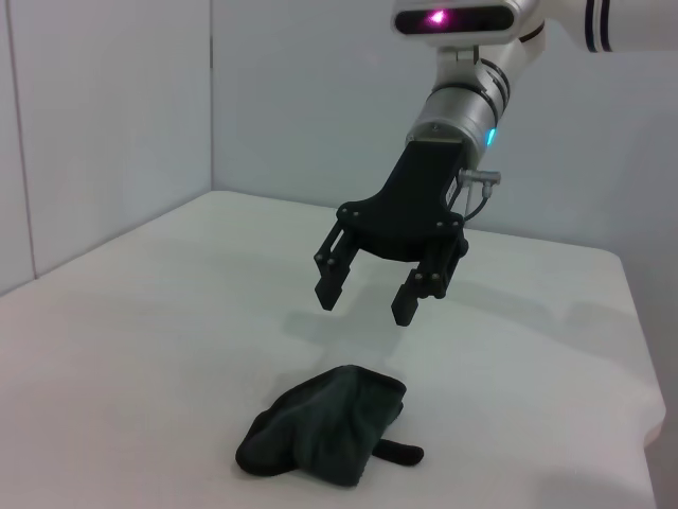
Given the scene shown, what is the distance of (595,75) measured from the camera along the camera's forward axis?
2.633 ft

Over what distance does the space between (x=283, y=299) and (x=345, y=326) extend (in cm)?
8.1

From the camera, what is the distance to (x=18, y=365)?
518 mm

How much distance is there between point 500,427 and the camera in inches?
19.21

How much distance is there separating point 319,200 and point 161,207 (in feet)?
0.757

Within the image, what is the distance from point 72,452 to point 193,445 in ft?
0.253

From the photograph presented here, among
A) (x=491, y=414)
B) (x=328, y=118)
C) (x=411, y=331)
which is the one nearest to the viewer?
(x=491, y=414)

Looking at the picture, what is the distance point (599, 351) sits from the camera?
611 millimetres

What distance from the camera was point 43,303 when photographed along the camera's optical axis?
61.7cm

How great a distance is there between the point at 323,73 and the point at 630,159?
414mm

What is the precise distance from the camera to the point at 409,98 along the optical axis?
85.7 cm

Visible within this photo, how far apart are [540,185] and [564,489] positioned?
526 millimetres

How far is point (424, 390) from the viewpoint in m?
0.525

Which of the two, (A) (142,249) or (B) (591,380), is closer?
(B) (591,380)

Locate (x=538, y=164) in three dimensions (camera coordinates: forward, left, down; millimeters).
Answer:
(864, -275, -123)

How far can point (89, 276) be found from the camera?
68.0 cm

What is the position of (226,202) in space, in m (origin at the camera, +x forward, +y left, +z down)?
(0.955, 0.156, -0.082)

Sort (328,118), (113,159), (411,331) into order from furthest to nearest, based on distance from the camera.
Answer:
1. (328,118)
2. (113,159)
3. (411,331)

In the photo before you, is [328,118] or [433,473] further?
[328,118]

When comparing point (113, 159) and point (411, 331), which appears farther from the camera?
point (113, 159)

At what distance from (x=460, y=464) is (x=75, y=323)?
14.06 inches

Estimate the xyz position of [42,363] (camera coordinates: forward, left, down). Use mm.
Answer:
(524, 232, 85)

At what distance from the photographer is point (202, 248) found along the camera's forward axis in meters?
0.778
